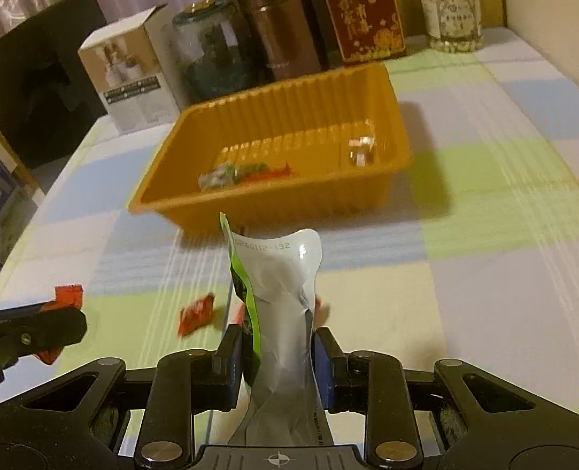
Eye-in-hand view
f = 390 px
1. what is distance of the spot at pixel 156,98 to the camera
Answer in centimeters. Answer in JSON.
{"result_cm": 61.0}
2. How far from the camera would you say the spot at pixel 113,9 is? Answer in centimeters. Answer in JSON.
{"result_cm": 133.6}
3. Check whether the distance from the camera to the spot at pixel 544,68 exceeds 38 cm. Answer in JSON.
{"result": true}
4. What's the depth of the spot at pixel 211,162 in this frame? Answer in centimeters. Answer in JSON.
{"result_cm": 51.4}
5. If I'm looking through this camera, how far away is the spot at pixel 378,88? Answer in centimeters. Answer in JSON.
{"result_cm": 42.4}
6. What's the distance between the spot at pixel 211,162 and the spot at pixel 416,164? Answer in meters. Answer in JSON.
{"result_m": 0.261}
